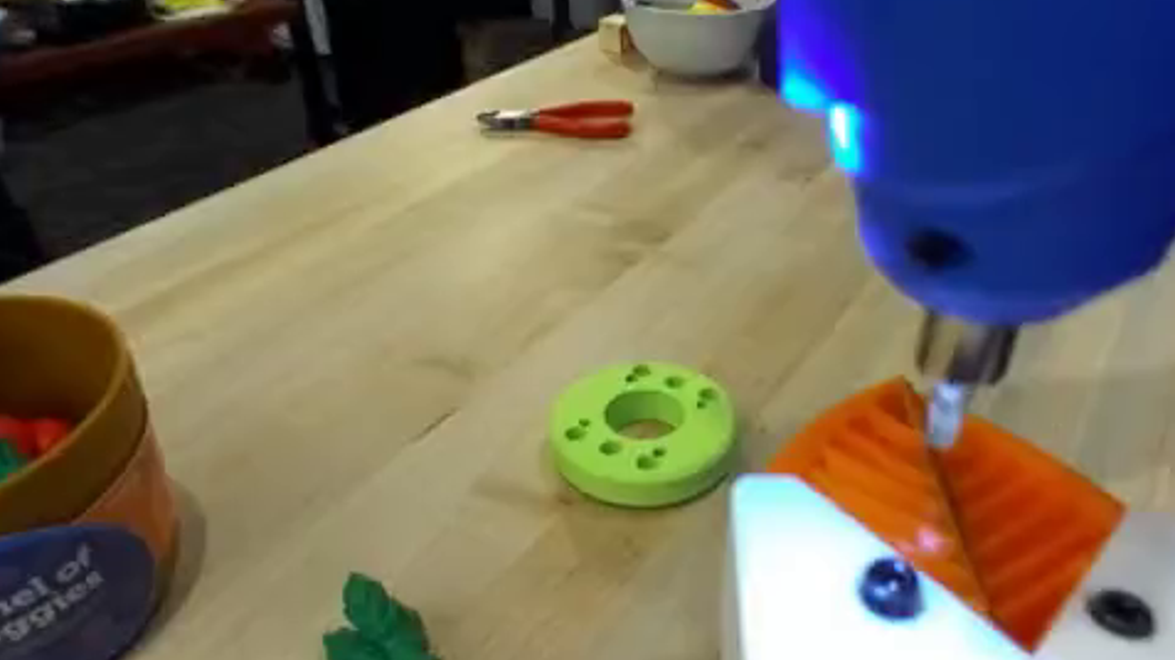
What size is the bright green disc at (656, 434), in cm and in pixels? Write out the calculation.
True span ~ 8.5 cm
Edges: (550, 434), (735, 434)
Apparent span = 735 - 550 = 185 px
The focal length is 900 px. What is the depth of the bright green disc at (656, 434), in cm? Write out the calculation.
Depth = focal length * true span / apparent span = 900 * 8.5 / 185 = 41.4 cm
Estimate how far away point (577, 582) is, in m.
0.367
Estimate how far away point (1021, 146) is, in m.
0.077
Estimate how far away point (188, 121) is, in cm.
320.6
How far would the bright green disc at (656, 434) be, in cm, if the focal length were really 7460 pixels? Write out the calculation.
Depth = focal length * true span / apparent span = 7460 * 8.5 / 185 = 342.8 cm
